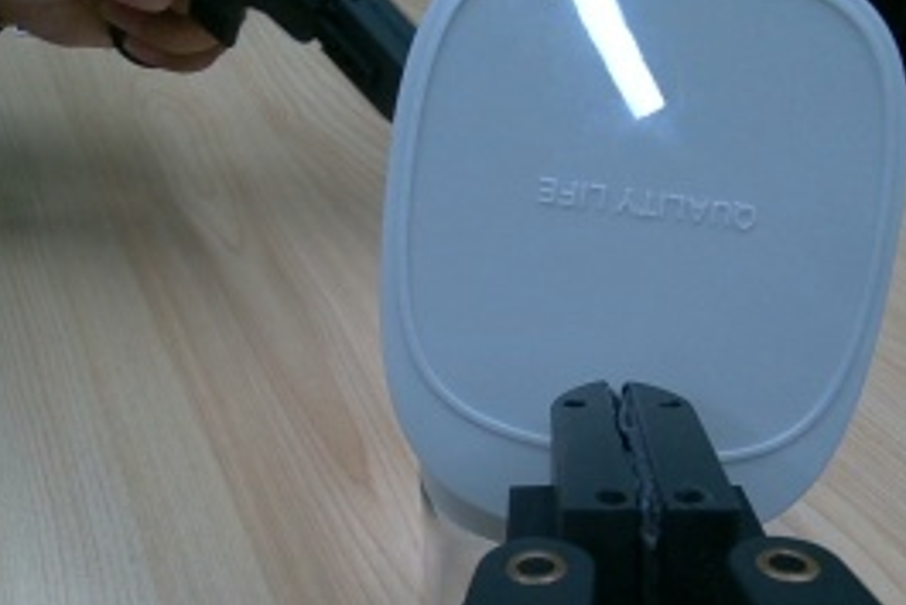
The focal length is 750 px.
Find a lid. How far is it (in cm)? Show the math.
Position in the image: (651, 223)
Edge pixels: (384, 259), (894, 259)
Apparent size = 894 − 384 = 510 px
Actual size ≈ 8.6 cm
Distance from the camera = focal length × actual size / apparent size = 750 × 8.6 / 510 = 12.6 cm
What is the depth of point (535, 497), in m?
0.092
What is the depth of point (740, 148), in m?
0.121
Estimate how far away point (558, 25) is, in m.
0.116
